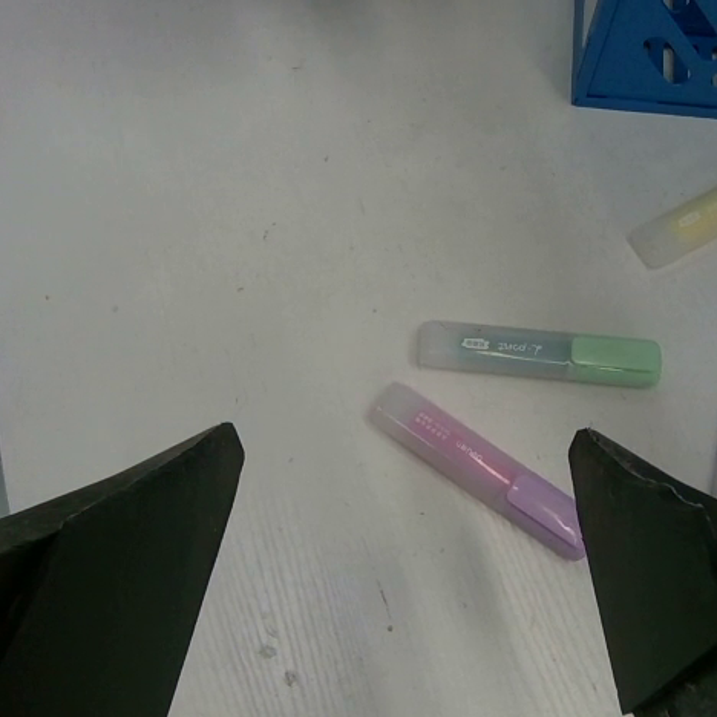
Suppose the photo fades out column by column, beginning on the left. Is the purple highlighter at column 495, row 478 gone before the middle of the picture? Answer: No
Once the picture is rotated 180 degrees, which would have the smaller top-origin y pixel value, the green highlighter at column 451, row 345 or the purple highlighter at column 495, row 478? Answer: The purple highlighter
